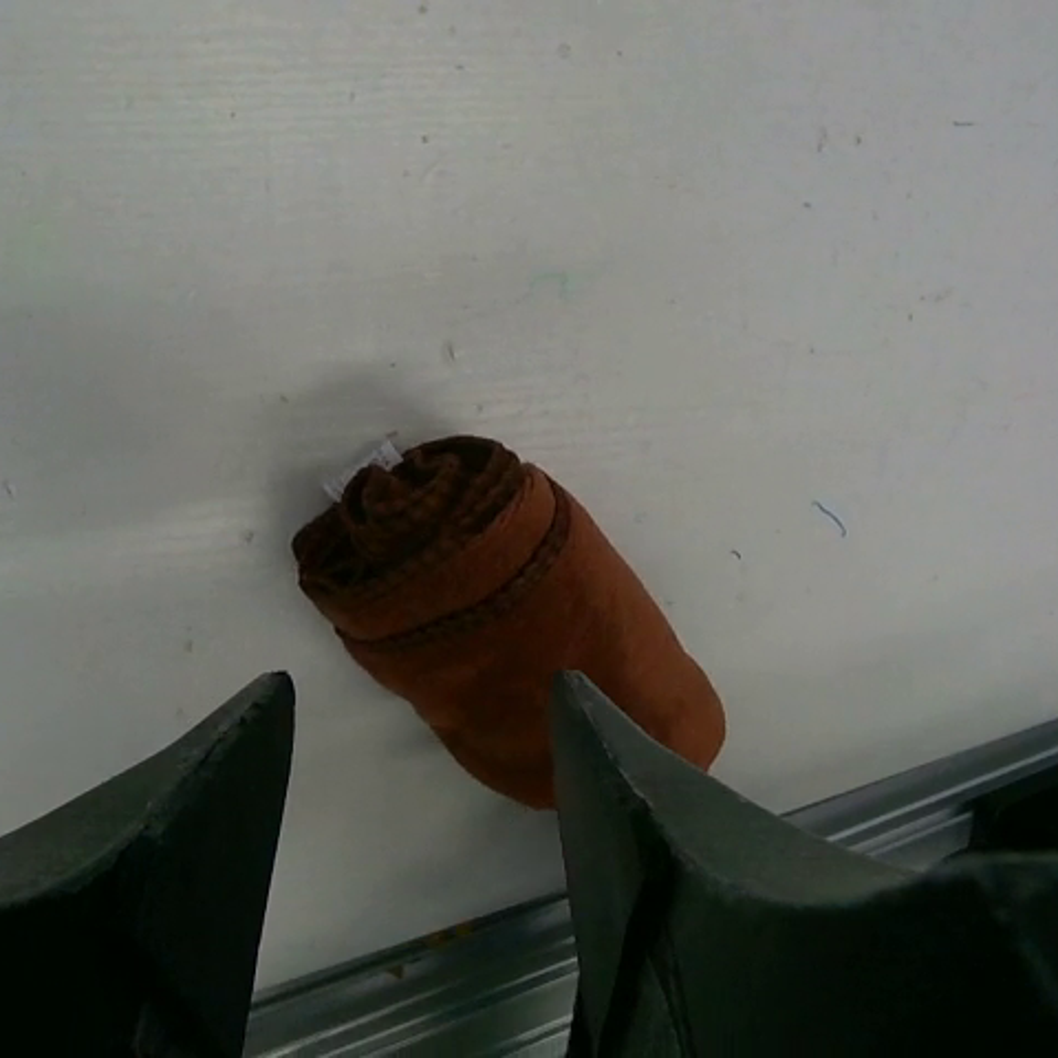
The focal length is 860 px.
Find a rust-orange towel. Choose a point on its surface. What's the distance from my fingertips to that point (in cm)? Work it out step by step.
Where the fingertips would meet: pixel (423, 678), depth ≈ 14.8 cm
Rust-orange towel: pixel (468, 583), depth ≈ 20.5 cm
Ahead = object depth - fingertip depth = 20.5 - 14.8 = 5.7 cm
Right of the fingertips ≈ 0.8 cm
Down from the fingertips ≈ -1.3 cm
Total distance = √(ahead² + right² + down²) = √(5.7² + 0.8² + (-1.3)²) = 5.9 cm
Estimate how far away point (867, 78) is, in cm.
27.5
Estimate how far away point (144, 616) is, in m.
0.24
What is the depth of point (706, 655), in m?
0.33
